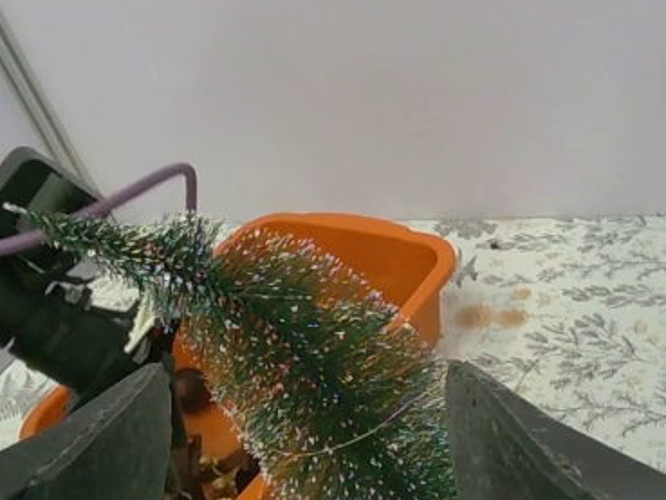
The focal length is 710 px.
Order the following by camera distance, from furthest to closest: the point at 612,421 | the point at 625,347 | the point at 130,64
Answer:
the point at 130,64
the point at 625,347
the point at 612,421

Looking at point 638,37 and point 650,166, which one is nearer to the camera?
point 638,37

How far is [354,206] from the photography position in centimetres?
95.7

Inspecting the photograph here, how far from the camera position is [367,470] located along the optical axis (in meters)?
0.284

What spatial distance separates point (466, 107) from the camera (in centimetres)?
80.2

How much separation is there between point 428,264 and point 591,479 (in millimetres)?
605

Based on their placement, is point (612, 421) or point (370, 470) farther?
point (612, 421)

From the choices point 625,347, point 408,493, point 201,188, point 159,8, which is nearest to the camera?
point 408,493

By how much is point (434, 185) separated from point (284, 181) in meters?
0.214

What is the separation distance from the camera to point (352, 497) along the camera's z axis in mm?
286

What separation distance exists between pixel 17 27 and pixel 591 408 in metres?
0.887

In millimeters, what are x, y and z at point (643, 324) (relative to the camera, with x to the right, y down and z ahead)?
(291, 70, 667)

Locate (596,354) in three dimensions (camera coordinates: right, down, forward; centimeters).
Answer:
(24.2, 9.7, 65.1)

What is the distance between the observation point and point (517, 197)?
33.44 inches

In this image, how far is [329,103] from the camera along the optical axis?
0.870m

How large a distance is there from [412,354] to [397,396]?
19mm

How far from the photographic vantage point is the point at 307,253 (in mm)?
297

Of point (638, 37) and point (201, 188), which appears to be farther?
point (201, 188)

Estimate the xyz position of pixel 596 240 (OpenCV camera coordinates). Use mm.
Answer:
(289, -9, 786)

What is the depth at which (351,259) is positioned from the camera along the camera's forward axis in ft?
2.500

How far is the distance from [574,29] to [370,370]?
0.545 metres

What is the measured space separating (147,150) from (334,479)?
838 mm

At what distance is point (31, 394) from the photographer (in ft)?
2.808
